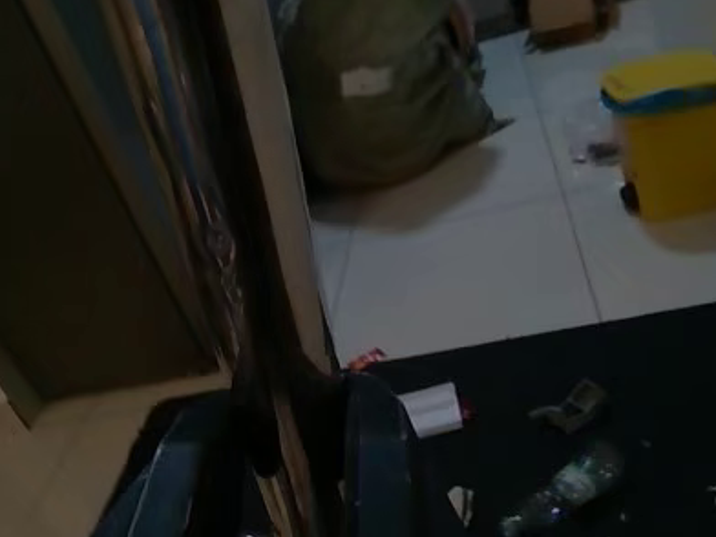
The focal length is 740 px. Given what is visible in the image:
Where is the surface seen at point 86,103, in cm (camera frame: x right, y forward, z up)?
(-38.6, 106.7, 23.4)

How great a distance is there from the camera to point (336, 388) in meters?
0.10

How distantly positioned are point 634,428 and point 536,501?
17.4 cm

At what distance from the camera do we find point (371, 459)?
8.1cm

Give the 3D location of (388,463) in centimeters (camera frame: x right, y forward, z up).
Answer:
(0.3, 8.0, -2.1)

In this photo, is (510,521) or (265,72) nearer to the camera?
(265,72)

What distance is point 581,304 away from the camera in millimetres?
1166

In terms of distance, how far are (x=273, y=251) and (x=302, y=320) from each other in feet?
0.03

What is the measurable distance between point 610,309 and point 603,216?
29.0cm

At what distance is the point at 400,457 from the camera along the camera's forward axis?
0.265 feet

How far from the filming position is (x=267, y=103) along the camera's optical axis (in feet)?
0.27

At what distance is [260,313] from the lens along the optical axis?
0.09m

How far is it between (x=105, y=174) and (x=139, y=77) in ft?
3.65

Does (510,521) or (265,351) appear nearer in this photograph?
(265,351)

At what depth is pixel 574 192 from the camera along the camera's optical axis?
4.830ft

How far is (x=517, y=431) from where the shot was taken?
0.97 metres

